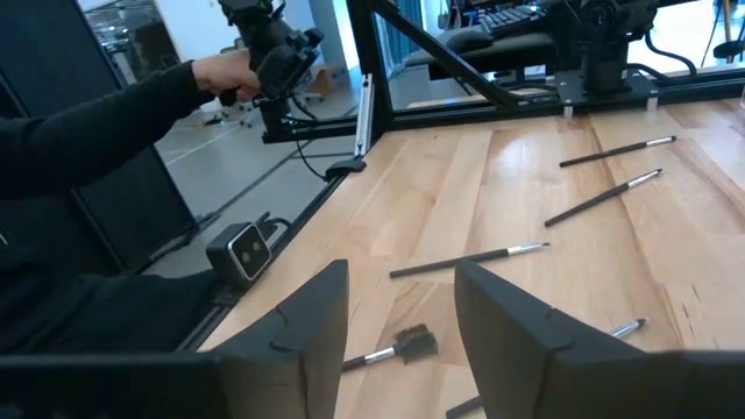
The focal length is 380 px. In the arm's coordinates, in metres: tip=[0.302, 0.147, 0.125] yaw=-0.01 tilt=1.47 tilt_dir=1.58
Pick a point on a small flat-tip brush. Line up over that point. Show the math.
Small flat-tip brush: pixel (414, 347)
Spot straight below the gripper: below the image
Gap right in the image ≈ -0.008 m
Gap up in the image ≈ 0.105 m
Image right, in the arm's axes = (cos(yaw), sin(yaw)) = (cos(-0.01), sin(-0.01)) = (1.000, -0.010)
Image up, in the arm's axes = (-sin(yaw), cos(yaw)) = (0.010, 1.000)
Move = gap right × image right + gap up × image up = -0.008 × (1.000, -0.010) + 0.105 × (0.010, 1.000) = (-0.007, 0.105) m
Goal = tip + move = (0.302, 0.147) + (-0.007, 0.105) = (0.295, 0.252) m
Distance to move = √((-0.007)² + 0.105²) = 0.105 m
Lined up to begin with (within 0.02 m)? 0.105 ≥ 0.02, so no
